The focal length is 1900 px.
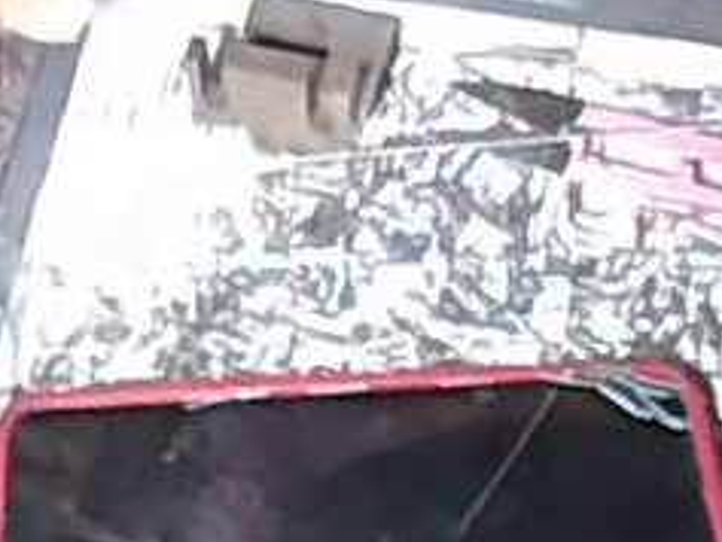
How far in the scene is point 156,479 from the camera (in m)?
0.42

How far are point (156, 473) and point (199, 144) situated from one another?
0.322ft

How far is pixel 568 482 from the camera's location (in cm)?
42.3

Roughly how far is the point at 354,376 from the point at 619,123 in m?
0.10

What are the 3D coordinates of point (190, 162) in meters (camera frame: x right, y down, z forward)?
(-0.042, -0.027, 0.483)

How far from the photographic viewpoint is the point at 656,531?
0.42 metres

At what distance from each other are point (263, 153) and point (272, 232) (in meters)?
0.02

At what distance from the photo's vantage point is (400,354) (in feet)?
1.48

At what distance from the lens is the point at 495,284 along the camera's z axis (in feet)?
1.52

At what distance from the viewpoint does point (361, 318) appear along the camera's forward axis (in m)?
0.46

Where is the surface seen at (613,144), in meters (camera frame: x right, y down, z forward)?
(0.064, -0.032, 0.482)

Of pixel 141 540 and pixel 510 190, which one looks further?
pixel 510 190

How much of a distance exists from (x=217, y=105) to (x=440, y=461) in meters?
0.11

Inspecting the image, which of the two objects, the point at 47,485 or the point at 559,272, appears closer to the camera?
the point at 47,485

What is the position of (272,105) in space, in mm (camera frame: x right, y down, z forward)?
(-21, -40, 467)

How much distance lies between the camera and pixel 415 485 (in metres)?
0.42

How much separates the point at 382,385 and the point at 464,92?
0.09 meters

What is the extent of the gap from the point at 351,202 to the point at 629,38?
0.277 feet

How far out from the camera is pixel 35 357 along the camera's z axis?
18.13 inches

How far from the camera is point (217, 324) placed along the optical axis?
18.16 inches
